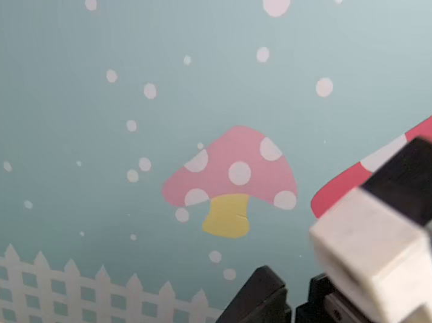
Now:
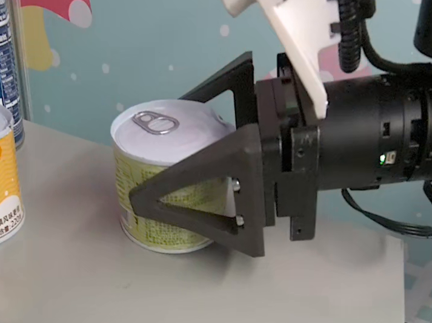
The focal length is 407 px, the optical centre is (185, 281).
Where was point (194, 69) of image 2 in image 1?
[104, 164]
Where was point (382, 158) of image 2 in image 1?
moved
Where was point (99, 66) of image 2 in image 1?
[0, 164]
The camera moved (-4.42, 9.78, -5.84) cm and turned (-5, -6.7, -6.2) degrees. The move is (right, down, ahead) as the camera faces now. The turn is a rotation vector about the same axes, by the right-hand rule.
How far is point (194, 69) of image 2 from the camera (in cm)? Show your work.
Same point in image 1: (104, 164)
Lens distortion: small, but non-square pixels can throw off triangulation
Depth ≈ 67.5 cm
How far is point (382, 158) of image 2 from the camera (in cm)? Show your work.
Same point in image 1: it moved, so can't triangulate
Depth ≈ 21.3 cm
